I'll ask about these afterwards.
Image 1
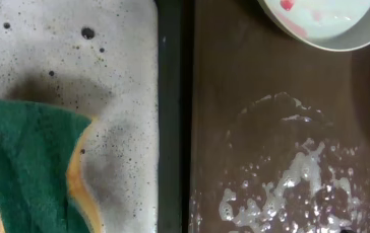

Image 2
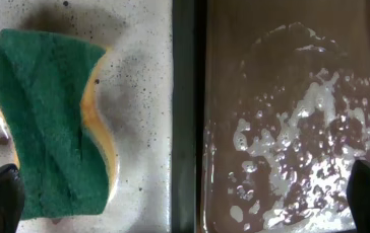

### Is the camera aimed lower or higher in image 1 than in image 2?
higher

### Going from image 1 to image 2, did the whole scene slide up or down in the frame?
up

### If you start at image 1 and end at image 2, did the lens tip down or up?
down

